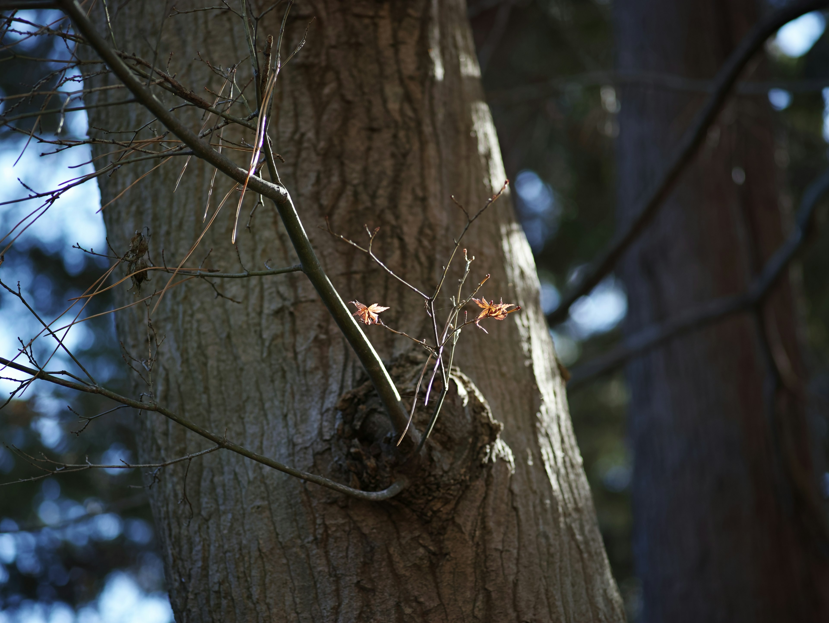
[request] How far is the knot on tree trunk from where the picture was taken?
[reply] Around 0.740 metres.
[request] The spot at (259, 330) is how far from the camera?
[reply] Around 0.828 metres.
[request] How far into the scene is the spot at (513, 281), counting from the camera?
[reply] Around 0.911 metres.
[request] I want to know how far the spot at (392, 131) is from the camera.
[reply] Around 0.894 metres.
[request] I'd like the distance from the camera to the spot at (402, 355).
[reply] Around 0.806 metres.
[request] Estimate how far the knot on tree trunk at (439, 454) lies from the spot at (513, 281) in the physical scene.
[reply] Around 0.252 metres.
